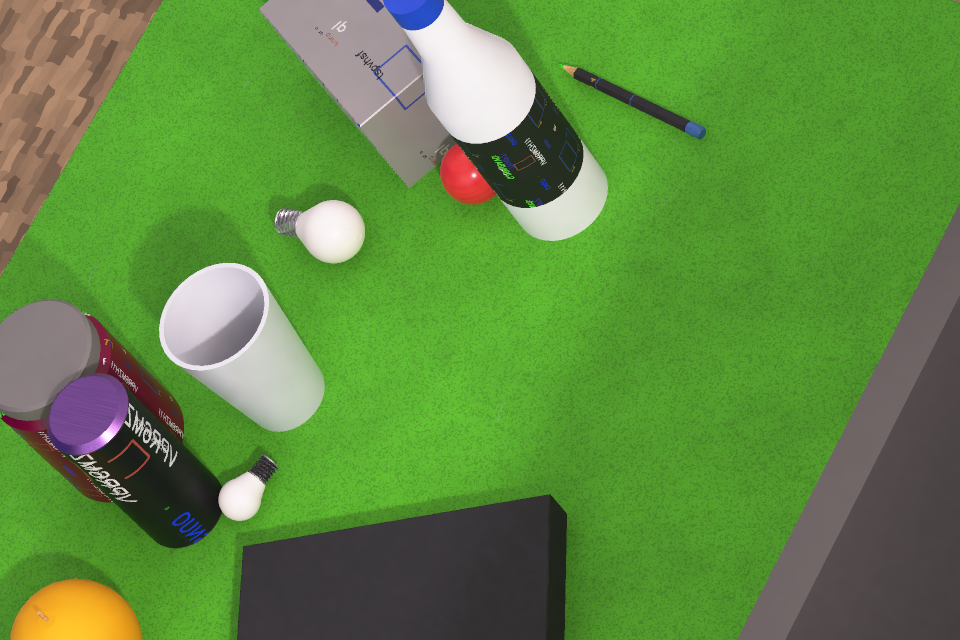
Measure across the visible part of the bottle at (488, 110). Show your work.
True span ~ 6.0 cm
Endpoints: (452, 137), (535, 76)
Span in pixels = sqrt((535 - 452)**2 + (137 - 76)**2) = 103 px
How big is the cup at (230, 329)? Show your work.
True span ~ 11.3 cm
Endpoints: (176, 289), (322, 396)
Span in pixels = sqrt((322 - 176)**2 + (396 - 289)**2) = 181 px
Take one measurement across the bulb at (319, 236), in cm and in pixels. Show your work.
True span ~ 3.4 cm
Endpoints: (319, 203), (319, 259)
Span in pixels = 259 - 203 = 56 px
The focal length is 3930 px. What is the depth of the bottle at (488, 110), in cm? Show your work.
Depth = focal length * true span / span in pixels = 3930 * 6.0 / 103 = 228.9 cm
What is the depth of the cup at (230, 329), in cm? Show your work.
Depth = focal length * true span / span in pixels = 3930 * 11.3 / 181 = 245.4 cm
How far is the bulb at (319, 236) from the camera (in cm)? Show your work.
Depth = focal length * true span / span in pixels = 3930 * 3.4 / 56 = 238.6 cm
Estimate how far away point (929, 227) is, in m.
2.260
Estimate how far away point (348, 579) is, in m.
2.268
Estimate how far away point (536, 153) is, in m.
2.290
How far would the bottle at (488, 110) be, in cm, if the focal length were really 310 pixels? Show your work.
Depth = focal length * true span / span in pixels = 310 * 6.0 / 103 = 18.1 cm
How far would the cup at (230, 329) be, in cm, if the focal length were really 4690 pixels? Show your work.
Depth = focal length * true span / span in pixels = 4690 * 11.3 / 181 = 292.8 cm
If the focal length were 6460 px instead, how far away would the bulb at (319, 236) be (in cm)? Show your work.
Depth = focal length * true span / span in pixels = 6460 * 3.4 / 56 = 392.2 cm
